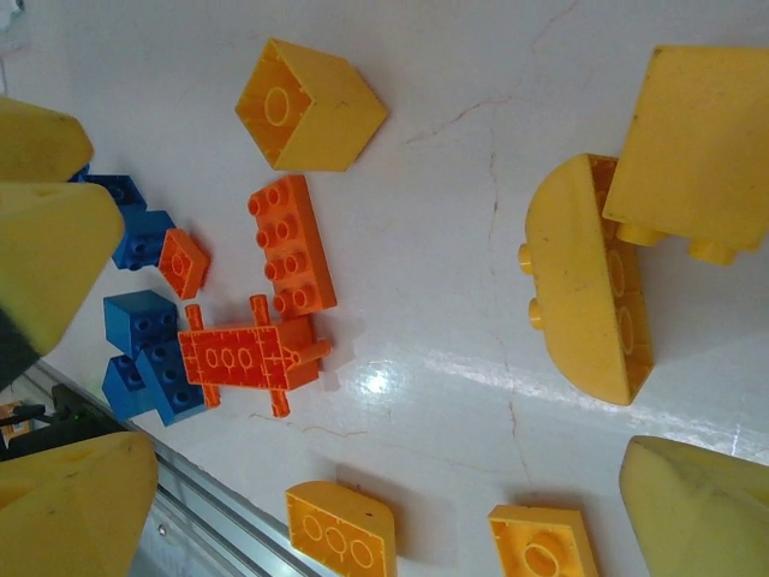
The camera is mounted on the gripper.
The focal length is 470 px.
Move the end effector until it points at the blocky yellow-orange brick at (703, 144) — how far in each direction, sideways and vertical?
I'd say 2.6 inches to the right and 2.2 inches up.
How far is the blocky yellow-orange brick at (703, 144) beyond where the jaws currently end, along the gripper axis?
The blocky yellow-orange brick at (703, 144) is 1.3 inches ahead.
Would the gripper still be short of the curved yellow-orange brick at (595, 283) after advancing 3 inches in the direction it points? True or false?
False
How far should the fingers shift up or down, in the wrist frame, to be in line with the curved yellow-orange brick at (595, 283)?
Jog 0.8 inches up.
